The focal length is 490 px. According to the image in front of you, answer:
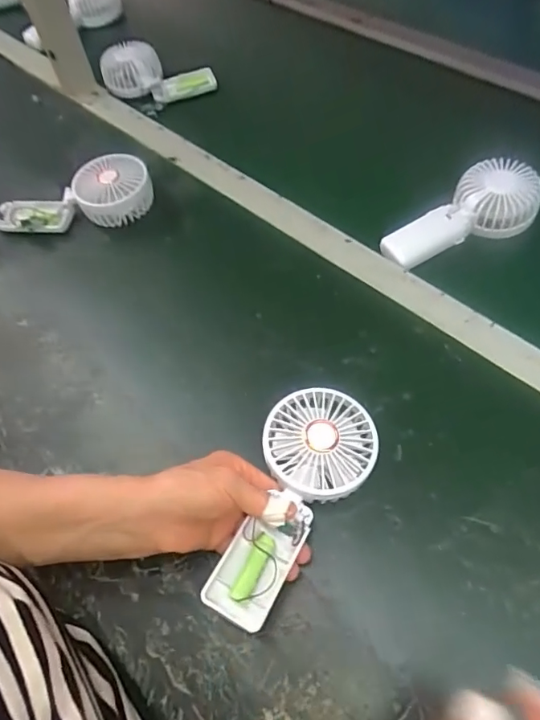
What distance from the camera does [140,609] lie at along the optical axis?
0.367m

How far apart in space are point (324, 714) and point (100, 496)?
0.679ft

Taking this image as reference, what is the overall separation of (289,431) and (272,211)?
0.307 m

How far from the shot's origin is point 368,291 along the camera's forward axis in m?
0.501

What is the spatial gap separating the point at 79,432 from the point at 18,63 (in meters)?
0.769

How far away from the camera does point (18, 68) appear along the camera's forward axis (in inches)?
33.97

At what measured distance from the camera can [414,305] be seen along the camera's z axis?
0.485m

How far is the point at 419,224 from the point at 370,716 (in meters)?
0.447

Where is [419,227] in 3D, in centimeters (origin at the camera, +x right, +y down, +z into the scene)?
(16.1, -14.4, 52.9)

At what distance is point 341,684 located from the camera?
332 mm

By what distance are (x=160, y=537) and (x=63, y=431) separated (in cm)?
18.2

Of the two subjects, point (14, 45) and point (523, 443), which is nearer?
point (523, 443)

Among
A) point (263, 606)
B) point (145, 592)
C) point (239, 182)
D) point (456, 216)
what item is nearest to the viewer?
point (263, 606)

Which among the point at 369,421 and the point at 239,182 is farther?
the point at 239,182

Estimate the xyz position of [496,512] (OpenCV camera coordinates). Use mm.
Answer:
(176, 118, 381)

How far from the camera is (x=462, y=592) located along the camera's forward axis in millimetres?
354

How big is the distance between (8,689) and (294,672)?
0.607 ft

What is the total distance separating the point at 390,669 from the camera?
33.4 cm

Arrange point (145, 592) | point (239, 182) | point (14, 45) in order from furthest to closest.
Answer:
point (14, 45) > point (239, 182) > point (145, 592)

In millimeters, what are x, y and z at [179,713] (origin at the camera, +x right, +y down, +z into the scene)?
(-61, 238, 331)

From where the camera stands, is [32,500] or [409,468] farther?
[409,468]

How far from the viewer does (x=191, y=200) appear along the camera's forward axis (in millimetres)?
621

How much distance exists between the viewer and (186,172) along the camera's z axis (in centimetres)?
64.4
